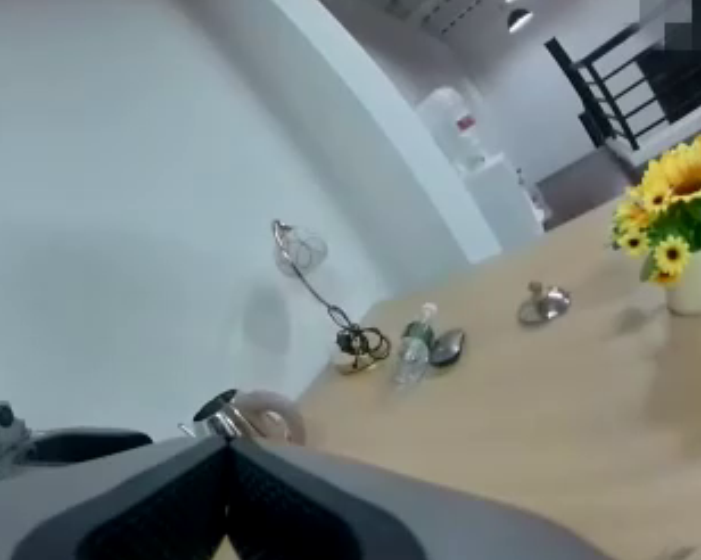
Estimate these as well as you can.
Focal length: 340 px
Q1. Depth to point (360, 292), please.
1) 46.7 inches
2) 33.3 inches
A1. 1) 46.7 inches

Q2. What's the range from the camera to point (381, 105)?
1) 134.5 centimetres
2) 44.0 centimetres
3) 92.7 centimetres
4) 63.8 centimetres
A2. 1) 134.5 centimetres

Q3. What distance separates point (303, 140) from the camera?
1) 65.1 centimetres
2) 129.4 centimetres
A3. 2) 129.4 centimetres

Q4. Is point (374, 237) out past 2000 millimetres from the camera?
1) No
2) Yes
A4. 1) No

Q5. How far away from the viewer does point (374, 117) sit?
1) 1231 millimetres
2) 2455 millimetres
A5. 1) 1231 millimetres

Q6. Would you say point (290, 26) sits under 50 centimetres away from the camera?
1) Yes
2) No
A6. 2) No

